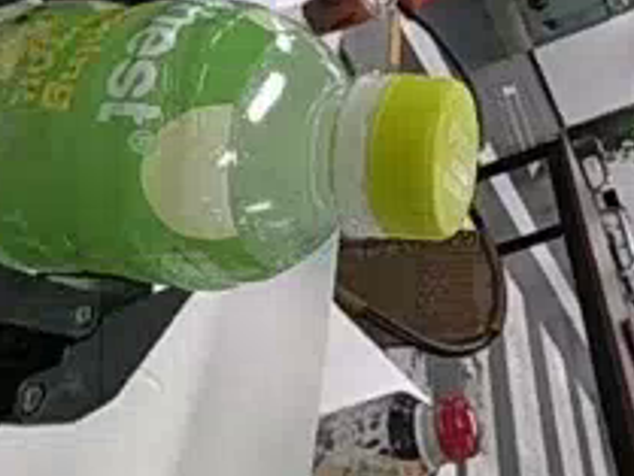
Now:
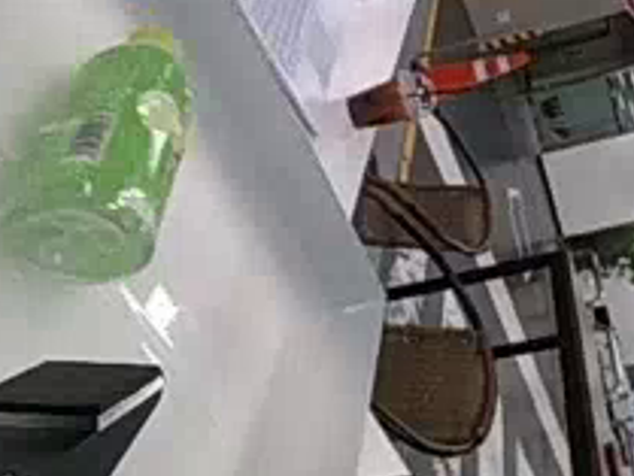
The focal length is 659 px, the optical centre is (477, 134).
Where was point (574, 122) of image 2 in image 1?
[561, 12]
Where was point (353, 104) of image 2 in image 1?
[308, 9]
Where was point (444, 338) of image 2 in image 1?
[446, 240]
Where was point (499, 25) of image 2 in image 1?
out of view
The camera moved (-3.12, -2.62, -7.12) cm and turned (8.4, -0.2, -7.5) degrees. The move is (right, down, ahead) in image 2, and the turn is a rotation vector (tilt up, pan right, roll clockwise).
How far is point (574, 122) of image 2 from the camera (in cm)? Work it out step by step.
Same point in image 1: (561, 12)
Lens distortion: small
Without the rotation = (561, 12) rotated by (-8.4, 0.2, 7.5) degrees = (571, 122)
Shift in x = 571 - 574 = -3 px, too small to triangulate
Depth ≈ 1026.6 cm
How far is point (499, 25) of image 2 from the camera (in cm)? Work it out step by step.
Same point in image 1: out of view, so can't triangulate
Depth ≈ 777.5 cm
